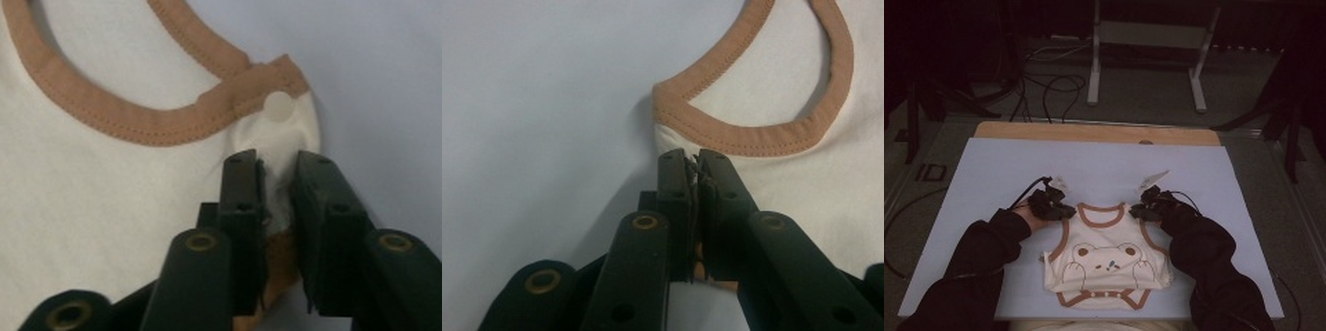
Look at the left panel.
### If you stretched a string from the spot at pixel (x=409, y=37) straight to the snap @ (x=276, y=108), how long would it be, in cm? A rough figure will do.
6 centimeters.

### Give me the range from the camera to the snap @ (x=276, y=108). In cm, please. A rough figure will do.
10 centimeters.

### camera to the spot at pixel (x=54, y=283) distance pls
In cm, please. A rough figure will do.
11 centimeters.

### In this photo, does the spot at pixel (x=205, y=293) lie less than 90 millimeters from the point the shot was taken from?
Yes.

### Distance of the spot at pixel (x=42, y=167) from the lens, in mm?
117 millimeters.

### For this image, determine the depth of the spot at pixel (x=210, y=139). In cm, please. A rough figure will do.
12 centimeters.

